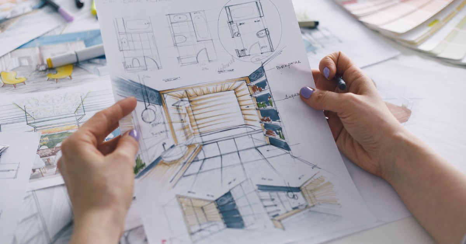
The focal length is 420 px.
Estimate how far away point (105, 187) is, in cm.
35.5
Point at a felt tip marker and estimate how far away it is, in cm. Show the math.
Location: (76, 56)
Edges: (47, 64), (103, 49)
Span in the image = √((103 - 47)² + (64 - 49)²) = 58 px
Physical span ≈ 7.5 cm
Depth = focal length × physical span / span in the image = 420 × 7.5 / 58 = 54.3 cm
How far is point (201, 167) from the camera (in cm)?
40.4
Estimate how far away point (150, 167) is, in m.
0.39
